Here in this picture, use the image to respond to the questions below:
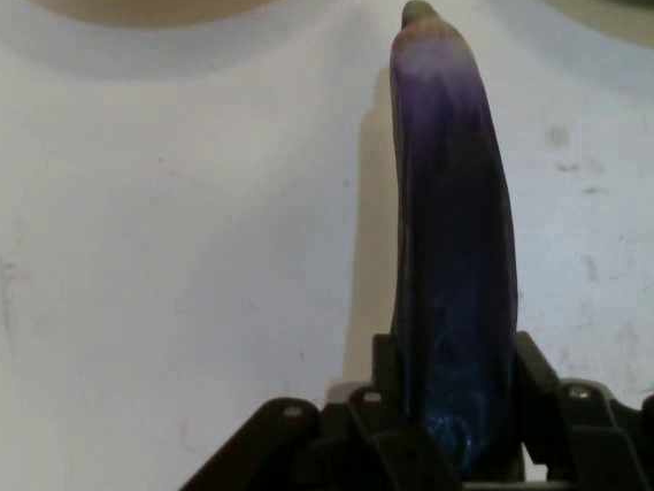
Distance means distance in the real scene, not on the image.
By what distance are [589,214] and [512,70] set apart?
0.222ft

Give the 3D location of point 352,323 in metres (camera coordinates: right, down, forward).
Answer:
(0.010, 0.032, 0.281)

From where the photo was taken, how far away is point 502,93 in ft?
0.954

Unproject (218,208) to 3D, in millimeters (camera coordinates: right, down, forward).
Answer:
(-46, -16, 294)

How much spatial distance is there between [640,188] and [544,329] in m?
0.069

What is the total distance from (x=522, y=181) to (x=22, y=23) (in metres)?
0.232

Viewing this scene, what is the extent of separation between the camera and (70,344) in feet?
0.952

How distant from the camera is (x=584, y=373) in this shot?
269mm

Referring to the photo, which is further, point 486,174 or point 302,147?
point 302,147

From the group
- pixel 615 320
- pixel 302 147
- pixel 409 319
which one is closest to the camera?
pixel 409 319

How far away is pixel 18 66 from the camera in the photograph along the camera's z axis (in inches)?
12.39

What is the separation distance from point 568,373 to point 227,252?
14.4 cm

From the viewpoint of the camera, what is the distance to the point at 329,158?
29.3 cm

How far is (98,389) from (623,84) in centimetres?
24.8

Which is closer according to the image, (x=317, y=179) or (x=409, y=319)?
(x=409, y=319)

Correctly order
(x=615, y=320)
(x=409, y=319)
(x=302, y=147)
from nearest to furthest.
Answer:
(x=409, y=319), (x=615, y=320), (x=302, y=147)

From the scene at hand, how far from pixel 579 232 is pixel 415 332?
0.146m

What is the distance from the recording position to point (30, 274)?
0.974 ft

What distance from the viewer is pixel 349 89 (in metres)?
0.298

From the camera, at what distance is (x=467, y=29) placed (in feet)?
0.972

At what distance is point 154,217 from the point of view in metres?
0.296

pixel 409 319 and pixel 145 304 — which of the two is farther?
pixel 145 304

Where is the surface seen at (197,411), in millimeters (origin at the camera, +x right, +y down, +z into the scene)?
(-52, 67, 281)
